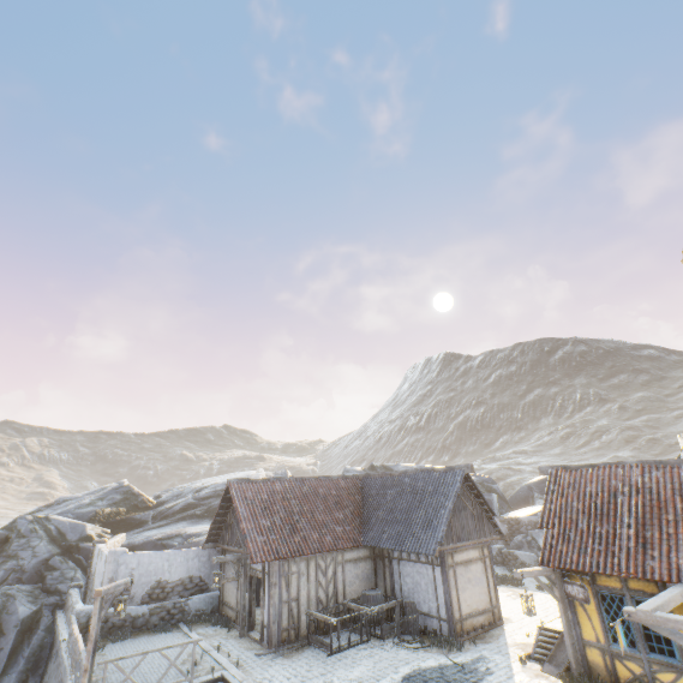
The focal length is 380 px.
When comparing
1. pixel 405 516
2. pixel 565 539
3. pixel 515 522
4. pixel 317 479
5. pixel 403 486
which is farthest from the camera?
pixel 515 522

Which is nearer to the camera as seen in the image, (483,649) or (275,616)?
(483,649)

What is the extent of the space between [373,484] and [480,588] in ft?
22.2

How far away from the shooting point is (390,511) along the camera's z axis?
18.3m

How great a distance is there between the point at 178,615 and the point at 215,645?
381 cm

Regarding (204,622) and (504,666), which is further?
(204,622)

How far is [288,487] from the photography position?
19.4 meters

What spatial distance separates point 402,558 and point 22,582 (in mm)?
21468

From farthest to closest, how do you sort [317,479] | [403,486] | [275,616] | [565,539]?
[317,479]
[403,486]
[275,616]
[565,539]

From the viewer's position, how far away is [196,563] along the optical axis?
19.4 meters

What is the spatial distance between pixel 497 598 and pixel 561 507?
587cm

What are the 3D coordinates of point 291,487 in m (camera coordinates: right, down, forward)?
(-2.54, 7.33, 19.37)

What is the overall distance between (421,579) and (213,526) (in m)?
10.0

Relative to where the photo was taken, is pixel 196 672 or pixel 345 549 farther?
pixel 345 549

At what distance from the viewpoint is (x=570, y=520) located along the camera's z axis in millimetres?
12880

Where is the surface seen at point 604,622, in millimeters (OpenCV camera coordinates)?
(7420, 7959, 11239)

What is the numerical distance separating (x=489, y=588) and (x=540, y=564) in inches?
198

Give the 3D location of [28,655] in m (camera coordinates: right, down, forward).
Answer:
(-15.46, 15.52, 19.28)

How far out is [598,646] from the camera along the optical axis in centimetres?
1125

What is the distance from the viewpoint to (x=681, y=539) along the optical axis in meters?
10.6

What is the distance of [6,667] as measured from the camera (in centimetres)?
1895

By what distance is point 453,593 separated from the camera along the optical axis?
15113 millimetres

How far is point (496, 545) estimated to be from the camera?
26924mm
